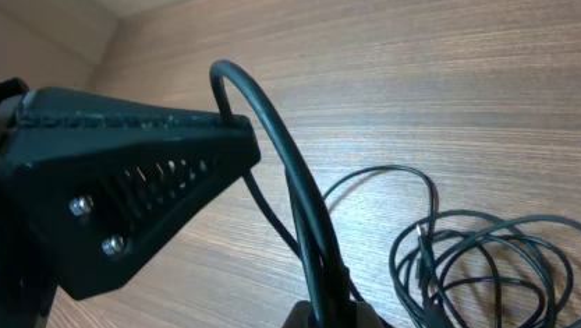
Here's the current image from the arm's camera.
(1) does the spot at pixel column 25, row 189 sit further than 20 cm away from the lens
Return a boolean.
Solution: false
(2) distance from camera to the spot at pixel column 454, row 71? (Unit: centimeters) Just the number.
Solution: 38.3
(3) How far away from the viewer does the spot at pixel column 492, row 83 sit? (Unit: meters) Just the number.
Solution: 0.355
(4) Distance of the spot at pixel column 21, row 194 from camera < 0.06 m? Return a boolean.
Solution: false
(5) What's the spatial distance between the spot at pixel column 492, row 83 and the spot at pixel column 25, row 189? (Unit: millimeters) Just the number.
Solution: 332
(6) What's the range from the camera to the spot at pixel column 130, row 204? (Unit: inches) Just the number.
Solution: 6.4
